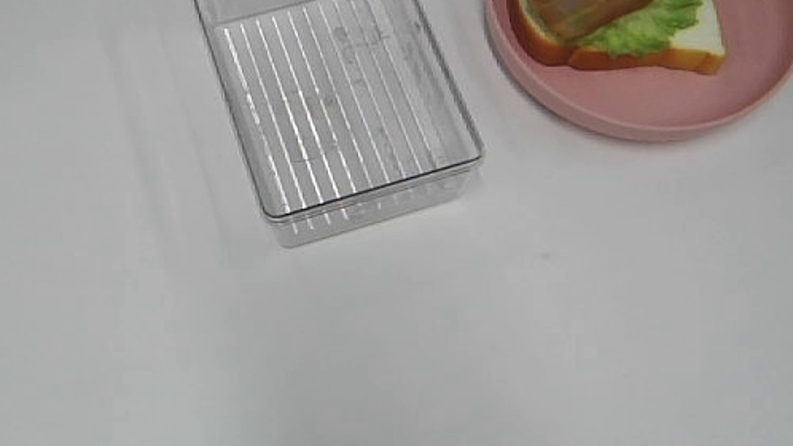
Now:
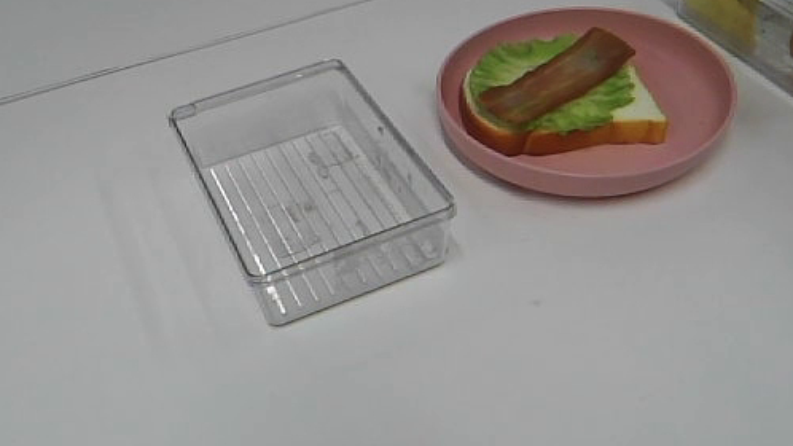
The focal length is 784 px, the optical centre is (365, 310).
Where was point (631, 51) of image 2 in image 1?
out of view
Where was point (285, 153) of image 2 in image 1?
[308, 20]
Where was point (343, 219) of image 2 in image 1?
[364, 123]
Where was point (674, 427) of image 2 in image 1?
[650, 412]
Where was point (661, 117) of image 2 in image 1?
[721, 49]
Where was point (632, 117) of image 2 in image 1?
[691, 45]
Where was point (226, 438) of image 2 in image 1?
[234, 368]
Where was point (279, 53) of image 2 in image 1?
out of view
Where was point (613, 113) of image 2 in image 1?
[671, 39]
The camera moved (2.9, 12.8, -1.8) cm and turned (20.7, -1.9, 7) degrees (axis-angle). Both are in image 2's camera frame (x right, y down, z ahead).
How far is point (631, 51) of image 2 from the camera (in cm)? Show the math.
Same point in image 1: out of view, so can't triangulate
Depth by eye: about 57.7 cm
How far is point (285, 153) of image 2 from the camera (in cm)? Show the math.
Same point in image 1: (308, 20)
Lens distortion: small
Without the rotation = (308, 20) rotated by (-20.7, 1.9, -7) degrees = (321, 322)
Shift in y = 322 - 153 = 169 px
Pixels from centre = 322 - 310 = 12 px
Depth = (focal length * move down - pixels from centre * move ahead) / shift = (784 * 12.8 - 12 * (-1.8)) / 169 = (10035.2 - (-21.6)) / 169 = 10056.8 / 169 = 59.5 cm
